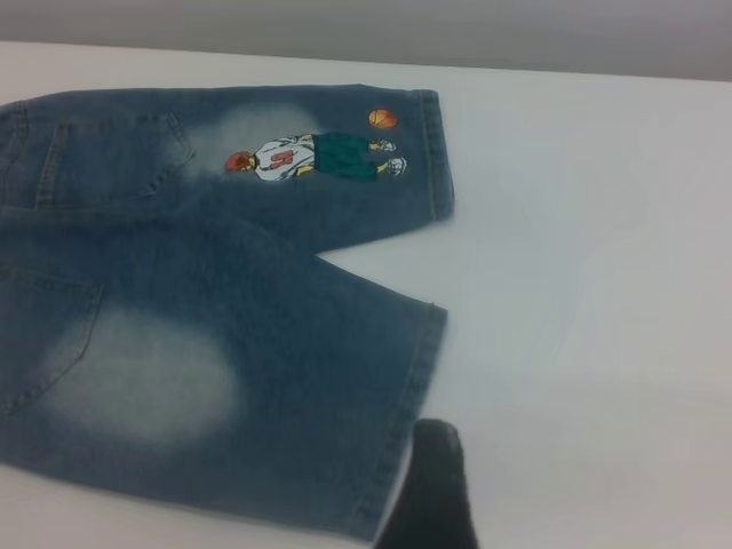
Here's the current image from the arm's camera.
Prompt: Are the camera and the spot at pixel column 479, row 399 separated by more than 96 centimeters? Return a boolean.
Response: False

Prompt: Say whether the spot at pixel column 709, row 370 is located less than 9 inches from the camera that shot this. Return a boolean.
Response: False

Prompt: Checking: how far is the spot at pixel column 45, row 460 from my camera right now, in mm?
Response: 464 millimeters

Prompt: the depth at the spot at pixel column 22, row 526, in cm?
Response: 43.7 centimeters

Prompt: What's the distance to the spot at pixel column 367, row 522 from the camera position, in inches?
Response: 16.6 inches

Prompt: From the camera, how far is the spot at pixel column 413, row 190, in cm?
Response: 60.8 centimeters

